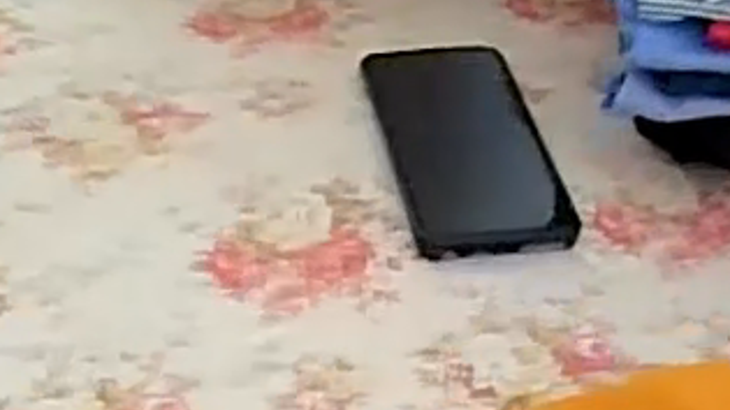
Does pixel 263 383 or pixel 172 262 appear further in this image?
pixel 172 262

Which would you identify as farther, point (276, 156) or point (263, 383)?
point (276, 156)

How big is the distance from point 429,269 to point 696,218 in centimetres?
13.6

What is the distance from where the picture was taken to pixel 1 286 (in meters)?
0.568

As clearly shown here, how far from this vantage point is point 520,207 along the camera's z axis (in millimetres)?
613

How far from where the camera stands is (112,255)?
58.7cm

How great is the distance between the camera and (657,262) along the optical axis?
582 millimetres

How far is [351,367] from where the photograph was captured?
54.5 centimetres

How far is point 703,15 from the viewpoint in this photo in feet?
1.917

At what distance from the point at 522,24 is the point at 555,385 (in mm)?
267

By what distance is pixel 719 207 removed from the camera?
62.8 centimetres

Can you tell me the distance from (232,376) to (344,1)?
289 millimetres

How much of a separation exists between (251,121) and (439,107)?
0.311 ft

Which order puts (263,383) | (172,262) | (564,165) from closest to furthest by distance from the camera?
(263,383)
(172,262)
(564,165)

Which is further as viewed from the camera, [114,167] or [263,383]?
[114,167]

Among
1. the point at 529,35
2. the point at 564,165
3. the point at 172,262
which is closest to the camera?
the point at 172,262

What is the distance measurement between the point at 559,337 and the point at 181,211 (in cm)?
18.6

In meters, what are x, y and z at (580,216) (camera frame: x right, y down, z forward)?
(0.102, 0.005, 0.615)

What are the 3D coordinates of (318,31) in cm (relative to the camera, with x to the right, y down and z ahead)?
(-2.5, -9.6, 72.9)

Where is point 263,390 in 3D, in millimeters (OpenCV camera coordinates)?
(-41, 75, 530)

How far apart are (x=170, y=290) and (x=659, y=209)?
0.770 ft

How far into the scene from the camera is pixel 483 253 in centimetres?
59.2

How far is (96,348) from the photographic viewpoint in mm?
544
